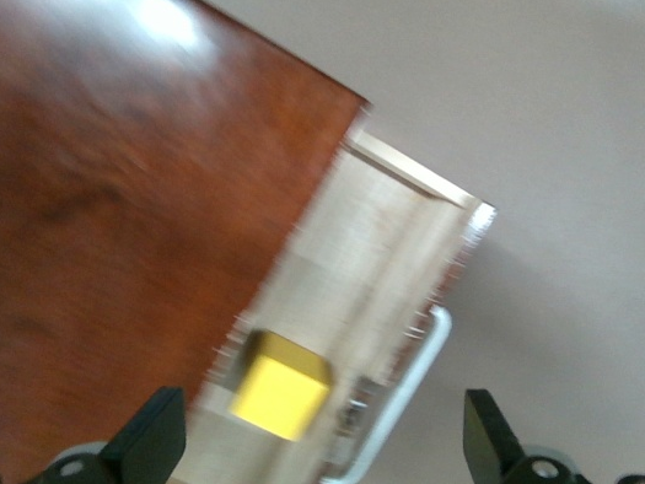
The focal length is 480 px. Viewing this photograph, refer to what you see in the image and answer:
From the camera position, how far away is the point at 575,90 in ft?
1.545

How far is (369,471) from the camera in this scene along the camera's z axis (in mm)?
537

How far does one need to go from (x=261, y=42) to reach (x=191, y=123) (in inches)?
2.29

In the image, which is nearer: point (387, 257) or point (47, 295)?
point (47, 295)

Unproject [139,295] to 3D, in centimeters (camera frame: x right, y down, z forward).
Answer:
(-10.4, 3.0, 27.9)

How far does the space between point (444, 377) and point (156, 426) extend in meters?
0.436

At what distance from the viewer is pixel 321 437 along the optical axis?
1.176 feet

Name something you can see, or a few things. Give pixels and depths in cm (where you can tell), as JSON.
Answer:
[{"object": "pale tray", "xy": [375, 248], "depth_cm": 41.2}, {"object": "block", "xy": [278, 383], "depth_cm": 33.5}, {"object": "handle", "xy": [402, 398]}]

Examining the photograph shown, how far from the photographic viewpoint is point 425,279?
1.054 feet

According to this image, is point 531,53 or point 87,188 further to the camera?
point 531,53

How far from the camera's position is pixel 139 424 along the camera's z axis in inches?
5.27

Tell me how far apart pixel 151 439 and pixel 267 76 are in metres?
0.192

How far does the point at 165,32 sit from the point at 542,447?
1.850 feet

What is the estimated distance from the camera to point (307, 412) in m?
0.342

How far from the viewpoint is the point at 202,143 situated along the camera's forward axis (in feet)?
0.870

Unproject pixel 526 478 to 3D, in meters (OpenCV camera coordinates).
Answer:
(0.045, 0.052, 0.102)

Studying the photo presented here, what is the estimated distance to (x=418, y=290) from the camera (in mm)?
325
